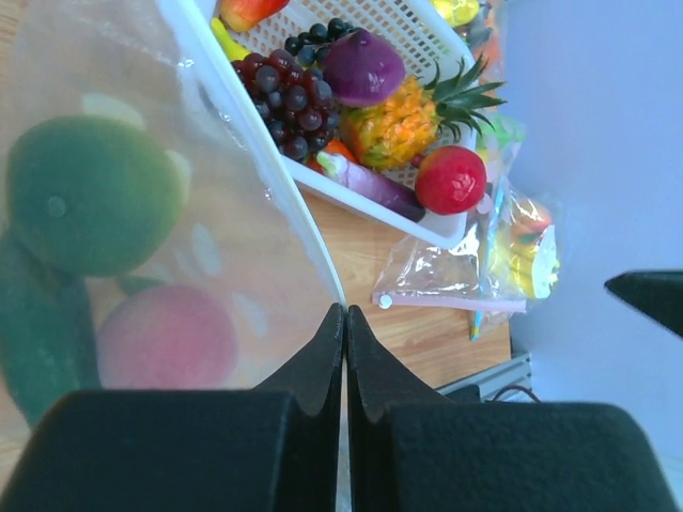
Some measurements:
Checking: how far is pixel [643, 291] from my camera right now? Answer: It's 17 cm away.
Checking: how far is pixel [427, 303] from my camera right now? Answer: It's 55 cm away.
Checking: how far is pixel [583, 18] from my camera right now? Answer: It's 73 cm away.
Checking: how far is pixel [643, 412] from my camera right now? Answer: It's 67 cm away.
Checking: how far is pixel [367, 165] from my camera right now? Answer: It's 46 cm away.
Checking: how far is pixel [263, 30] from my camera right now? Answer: It's 43 cm away.
